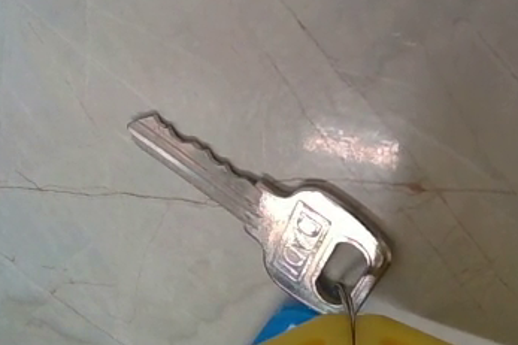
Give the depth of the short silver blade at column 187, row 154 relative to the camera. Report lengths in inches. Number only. 4
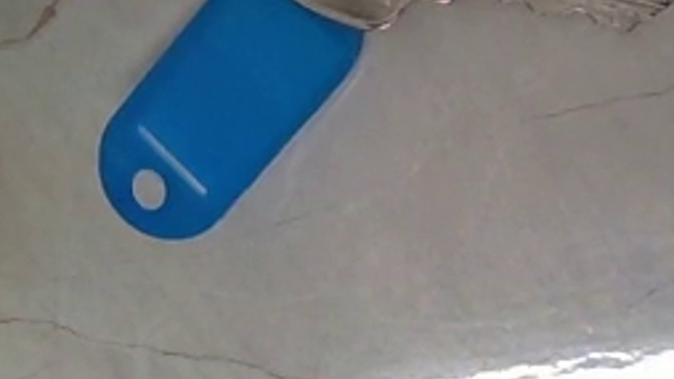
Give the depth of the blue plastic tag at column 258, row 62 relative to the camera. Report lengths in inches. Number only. 6
